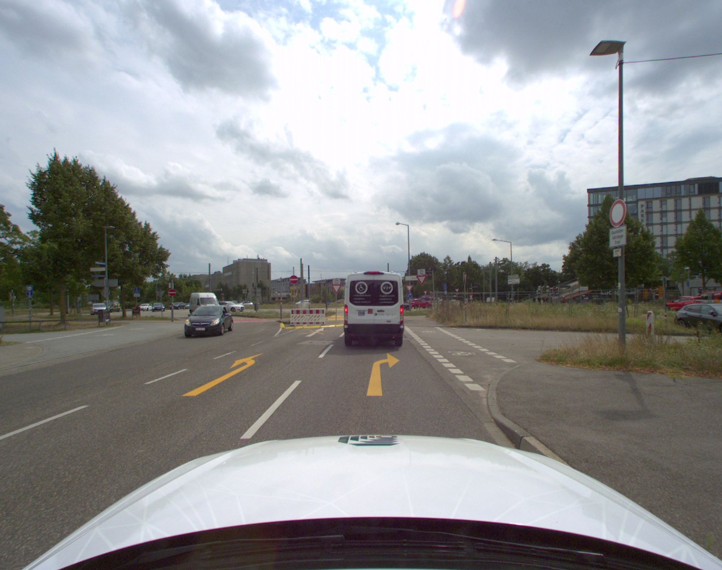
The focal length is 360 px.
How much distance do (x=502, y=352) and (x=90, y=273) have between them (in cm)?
3053

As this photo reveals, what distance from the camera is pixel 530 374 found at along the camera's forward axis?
717 centimetres

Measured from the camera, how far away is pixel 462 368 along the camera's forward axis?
803 cm

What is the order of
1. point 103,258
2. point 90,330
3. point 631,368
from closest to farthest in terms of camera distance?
1. point 631,368
2. point 90,330
3. point 103,258

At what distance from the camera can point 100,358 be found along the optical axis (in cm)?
1098

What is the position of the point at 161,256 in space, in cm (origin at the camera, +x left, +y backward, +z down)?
(2119, -3857, -289)

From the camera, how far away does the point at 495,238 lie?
2112 inches

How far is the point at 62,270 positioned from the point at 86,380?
22827mm

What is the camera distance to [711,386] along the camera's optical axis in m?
5.52

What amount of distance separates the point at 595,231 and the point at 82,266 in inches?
2150

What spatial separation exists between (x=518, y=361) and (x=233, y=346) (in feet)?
30.9

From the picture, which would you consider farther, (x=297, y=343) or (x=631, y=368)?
(x=297, y=343)

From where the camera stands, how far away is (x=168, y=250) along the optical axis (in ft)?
130

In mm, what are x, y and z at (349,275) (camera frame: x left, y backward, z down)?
(377, -11537, -278)

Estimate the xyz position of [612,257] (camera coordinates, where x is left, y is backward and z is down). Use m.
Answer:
(-30.41, -43.44, -3.18)

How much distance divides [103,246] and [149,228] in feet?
39.4

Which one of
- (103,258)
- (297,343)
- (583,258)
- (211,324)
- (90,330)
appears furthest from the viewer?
(583,258)

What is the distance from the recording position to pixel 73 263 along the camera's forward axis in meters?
25.4

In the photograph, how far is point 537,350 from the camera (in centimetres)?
1118

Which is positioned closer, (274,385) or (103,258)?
(274,385)

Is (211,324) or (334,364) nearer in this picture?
(334,364)

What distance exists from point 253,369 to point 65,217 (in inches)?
956

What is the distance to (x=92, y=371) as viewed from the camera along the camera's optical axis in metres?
8.63
